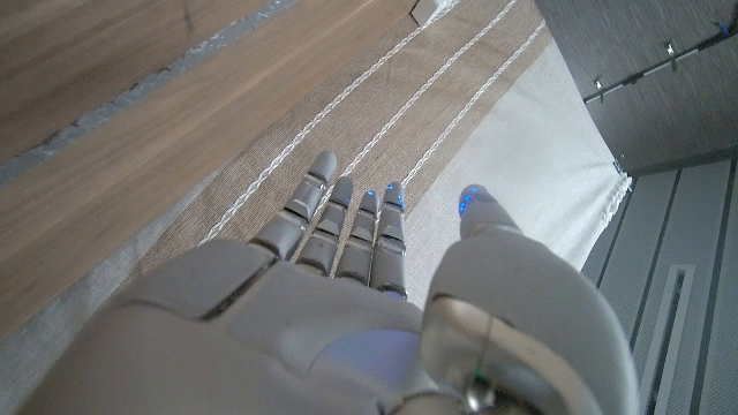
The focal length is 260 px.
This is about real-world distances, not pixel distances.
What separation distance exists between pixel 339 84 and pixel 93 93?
0.419 metres

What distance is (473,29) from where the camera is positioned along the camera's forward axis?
2.202 ft

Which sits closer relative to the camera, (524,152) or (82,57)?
(82,57)

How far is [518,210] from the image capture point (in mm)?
663

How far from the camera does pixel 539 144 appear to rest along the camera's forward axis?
2.322 ft

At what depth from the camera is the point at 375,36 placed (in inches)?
22.42

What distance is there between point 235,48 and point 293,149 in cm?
23.5

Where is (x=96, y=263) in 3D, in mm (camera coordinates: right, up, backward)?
(-342, -53, -319)

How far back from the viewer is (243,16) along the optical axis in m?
0.232

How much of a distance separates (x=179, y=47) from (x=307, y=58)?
0.255 metres

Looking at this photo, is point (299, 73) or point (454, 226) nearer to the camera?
point (299, 73)

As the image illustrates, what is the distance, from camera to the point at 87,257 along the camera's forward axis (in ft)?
0.962

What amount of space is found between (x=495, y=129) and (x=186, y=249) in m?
0.703

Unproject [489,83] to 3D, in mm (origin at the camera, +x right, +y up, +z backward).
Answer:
(299, 317, -664)

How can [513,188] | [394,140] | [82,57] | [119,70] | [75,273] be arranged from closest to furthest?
[82,57] → [119,70] → [75,273] → [394,140] → [513,188]

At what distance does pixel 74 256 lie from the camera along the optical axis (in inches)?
10.74

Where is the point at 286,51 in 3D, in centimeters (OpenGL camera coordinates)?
(-11.6, 20.5, -34.6)

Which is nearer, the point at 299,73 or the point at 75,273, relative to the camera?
the point at 75,273

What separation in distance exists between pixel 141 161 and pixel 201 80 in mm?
96

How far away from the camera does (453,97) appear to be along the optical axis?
628 millimetres

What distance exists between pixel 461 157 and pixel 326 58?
358 mm

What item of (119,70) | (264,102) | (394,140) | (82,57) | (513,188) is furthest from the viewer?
(513,188)

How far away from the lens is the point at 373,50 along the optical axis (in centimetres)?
56.6
